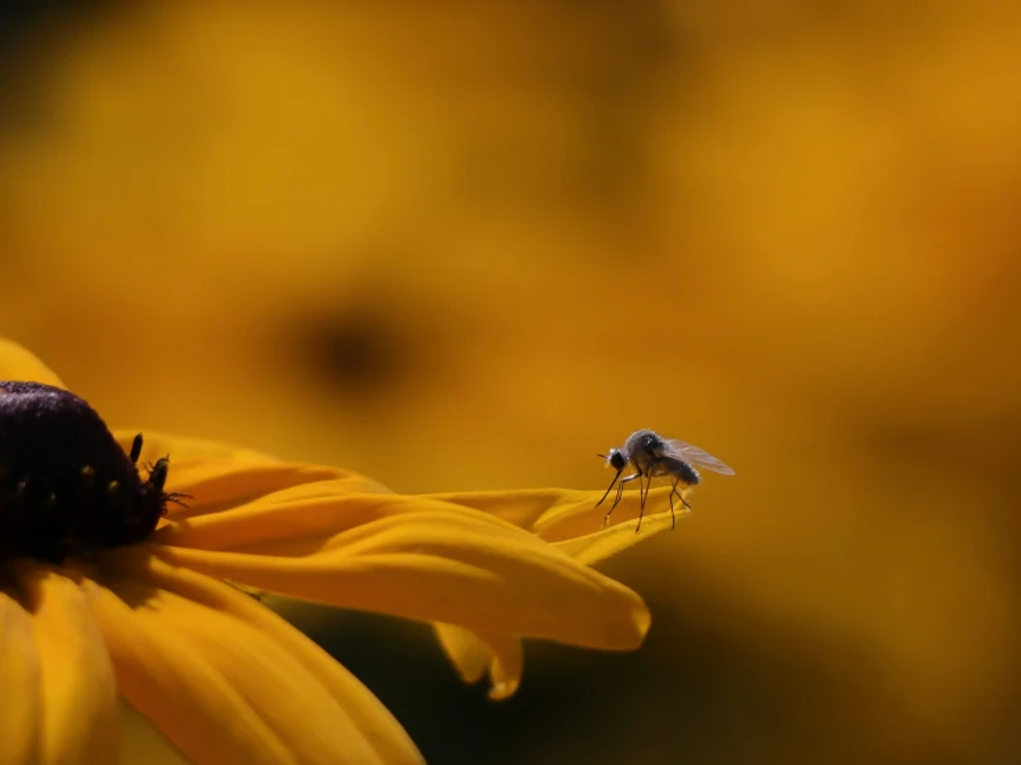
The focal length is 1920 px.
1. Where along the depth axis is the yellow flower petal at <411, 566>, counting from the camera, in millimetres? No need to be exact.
Maybe 89 millimeters.
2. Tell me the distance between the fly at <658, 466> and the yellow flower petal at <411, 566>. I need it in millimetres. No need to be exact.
The distance is about 30 millimeters.
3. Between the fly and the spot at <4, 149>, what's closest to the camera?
Should be the fly.
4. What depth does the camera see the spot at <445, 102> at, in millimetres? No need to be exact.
About 165 millimeters.
